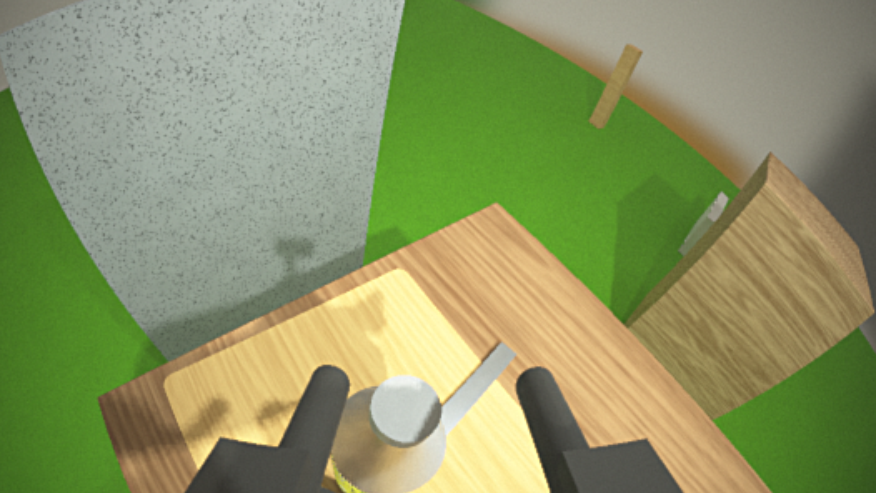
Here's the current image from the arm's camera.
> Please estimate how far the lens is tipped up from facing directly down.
~43°
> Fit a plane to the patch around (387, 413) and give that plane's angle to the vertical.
~90°
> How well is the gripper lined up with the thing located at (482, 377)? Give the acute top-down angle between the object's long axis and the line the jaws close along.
~49°
